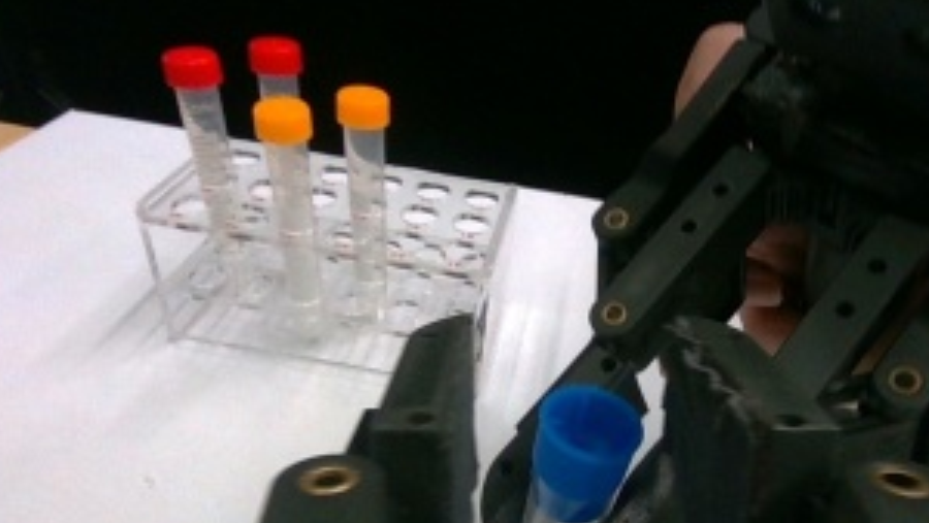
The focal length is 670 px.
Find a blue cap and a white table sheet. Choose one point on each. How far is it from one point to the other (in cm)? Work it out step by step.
Blue cap: at (589, 428), depth: about 10.9 cm
White table sheet: at (69, 440), depth: about 27.4 cm
Difference across the image: about 19.5 cm
Depth difference = 27.4 - 10.9 = 16.5 cm
Total distance = sqrt(difference across the image^2 + depth difference^2) = sqrt(19.5^2 + 16.5^2) = 25.5 cm
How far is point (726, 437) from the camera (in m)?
0.08
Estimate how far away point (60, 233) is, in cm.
38.4
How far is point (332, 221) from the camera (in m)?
0.30
